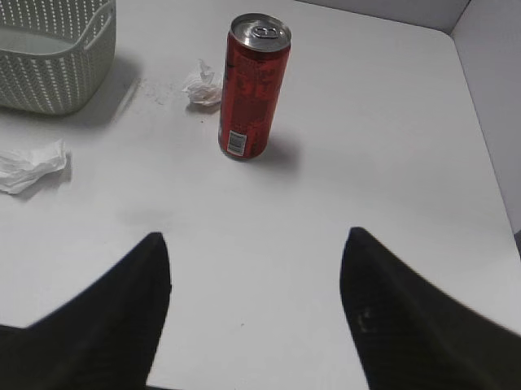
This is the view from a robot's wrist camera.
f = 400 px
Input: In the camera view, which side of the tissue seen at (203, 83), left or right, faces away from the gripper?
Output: left
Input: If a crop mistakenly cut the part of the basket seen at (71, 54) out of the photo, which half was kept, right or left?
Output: right
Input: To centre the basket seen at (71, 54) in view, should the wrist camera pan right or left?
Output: left
